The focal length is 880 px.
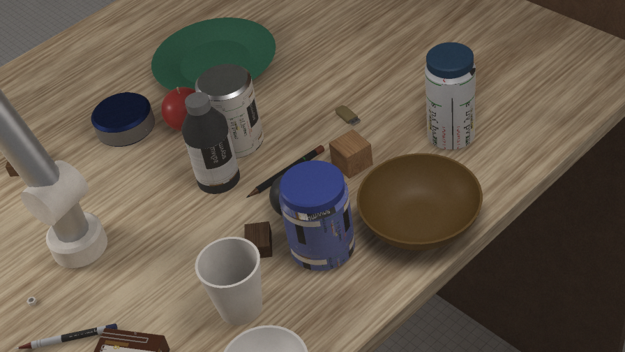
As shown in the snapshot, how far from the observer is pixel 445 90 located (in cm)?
108.2

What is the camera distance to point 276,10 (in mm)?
1437

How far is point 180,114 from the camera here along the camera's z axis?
1.210 m

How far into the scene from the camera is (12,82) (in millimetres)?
1384

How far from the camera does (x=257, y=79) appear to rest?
1.313 metres

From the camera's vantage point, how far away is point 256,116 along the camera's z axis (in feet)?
3.848

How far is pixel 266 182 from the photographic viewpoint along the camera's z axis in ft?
3.752

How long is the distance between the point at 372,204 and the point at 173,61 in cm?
45.3

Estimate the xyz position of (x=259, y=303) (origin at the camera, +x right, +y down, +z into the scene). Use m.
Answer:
(-0.059, 0.143, 0.996)

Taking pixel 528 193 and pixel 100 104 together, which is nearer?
pixel 528 193

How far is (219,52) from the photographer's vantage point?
136.6 cm

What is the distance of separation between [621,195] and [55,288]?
0.918 m

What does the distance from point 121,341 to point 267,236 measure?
0.695ft

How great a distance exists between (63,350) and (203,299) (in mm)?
166

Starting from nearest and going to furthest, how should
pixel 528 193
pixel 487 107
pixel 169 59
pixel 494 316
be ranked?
1. pixel 528 193
2. pixel 487 107
3. pixel 169 59
4. pixel 494 316

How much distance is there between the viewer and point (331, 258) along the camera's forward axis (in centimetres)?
102.1

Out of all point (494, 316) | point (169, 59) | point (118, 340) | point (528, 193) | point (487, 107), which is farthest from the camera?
point (494, 316)

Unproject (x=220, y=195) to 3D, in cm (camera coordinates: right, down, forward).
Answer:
(-11.9, 2.6, 115.0)

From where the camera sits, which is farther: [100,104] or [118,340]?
[100,104]

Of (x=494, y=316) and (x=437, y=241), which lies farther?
(x=494, y=316)

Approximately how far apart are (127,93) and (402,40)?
16.42 inches

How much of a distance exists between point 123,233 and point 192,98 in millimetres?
196

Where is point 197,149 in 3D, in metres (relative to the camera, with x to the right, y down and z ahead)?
(-0.144, -0.033, 1.100)
